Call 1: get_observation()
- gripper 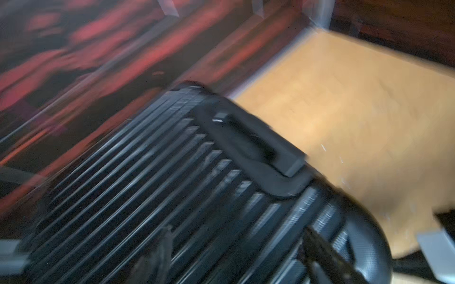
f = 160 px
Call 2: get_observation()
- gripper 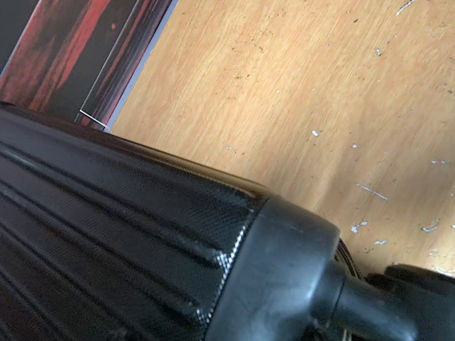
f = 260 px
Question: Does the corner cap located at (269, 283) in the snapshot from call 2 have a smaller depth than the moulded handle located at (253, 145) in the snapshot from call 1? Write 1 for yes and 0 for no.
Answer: 1

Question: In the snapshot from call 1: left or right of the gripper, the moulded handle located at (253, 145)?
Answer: Right

